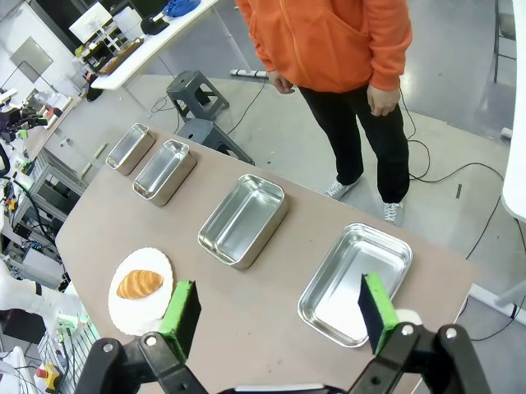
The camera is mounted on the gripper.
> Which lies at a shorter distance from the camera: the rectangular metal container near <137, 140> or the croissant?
croissant
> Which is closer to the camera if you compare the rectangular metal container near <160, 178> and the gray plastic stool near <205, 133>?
rectangular metal container
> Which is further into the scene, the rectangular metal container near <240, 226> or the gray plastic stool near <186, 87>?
gray plastic stool
